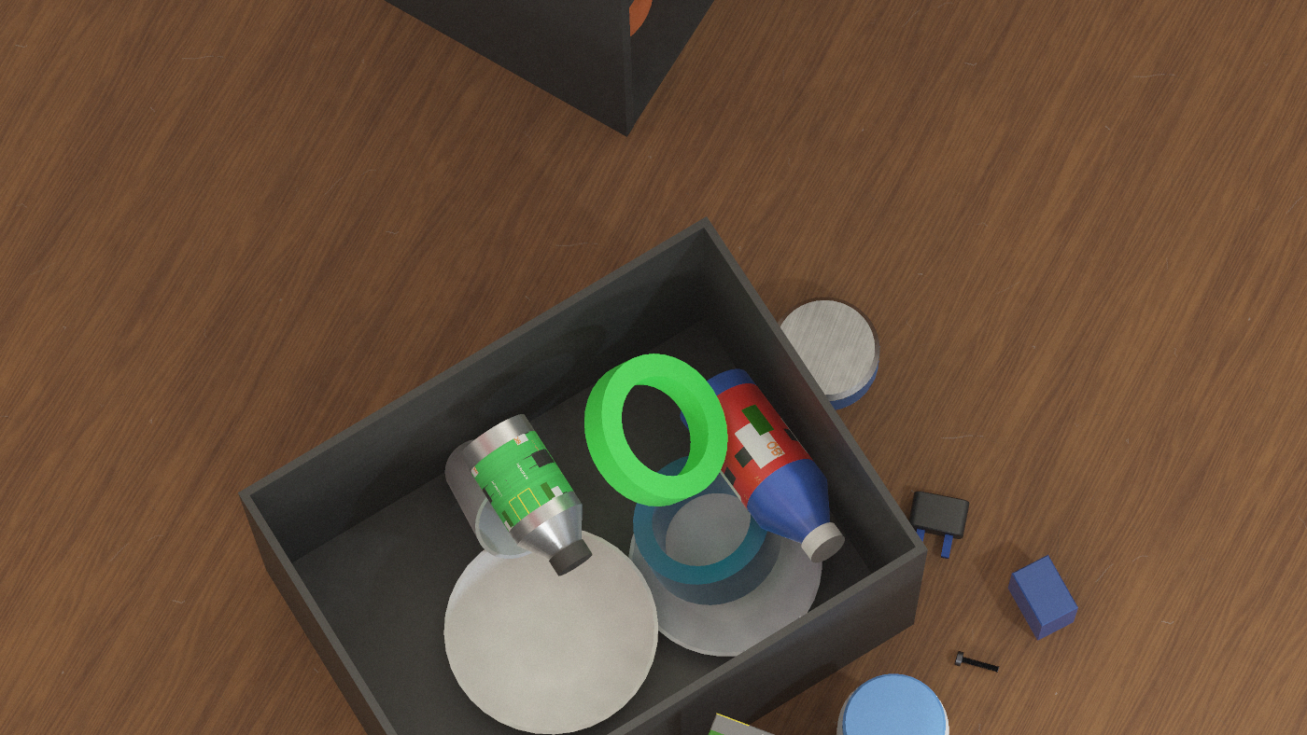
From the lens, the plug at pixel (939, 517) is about 340 cm away.
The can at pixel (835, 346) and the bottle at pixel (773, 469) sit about 19 cm from each other.
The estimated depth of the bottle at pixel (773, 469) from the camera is 327 cm.
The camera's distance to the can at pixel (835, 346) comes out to 343 cm.
